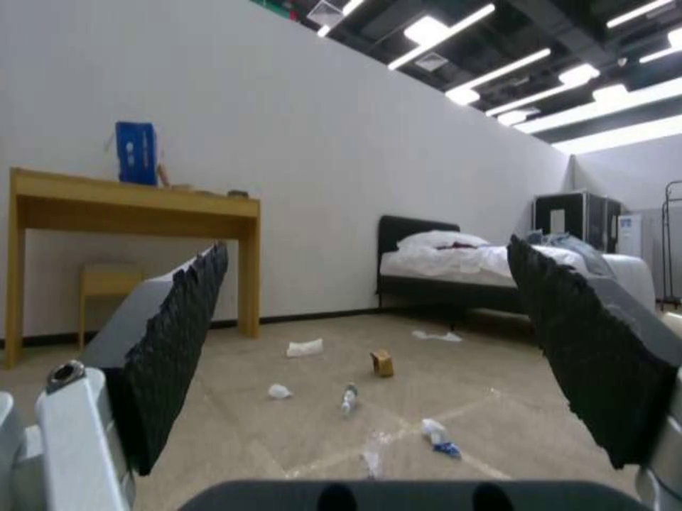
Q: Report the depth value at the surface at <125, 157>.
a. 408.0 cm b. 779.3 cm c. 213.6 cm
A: c.
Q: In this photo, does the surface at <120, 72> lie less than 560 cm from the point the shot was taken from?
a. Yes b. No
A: a.
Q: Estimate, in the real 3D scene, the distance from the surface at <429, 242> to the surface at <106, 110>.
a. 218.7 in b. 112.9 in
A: b.
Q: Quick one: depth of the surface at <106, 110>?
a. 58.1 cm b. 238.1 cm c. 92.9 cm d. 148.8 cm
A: b.
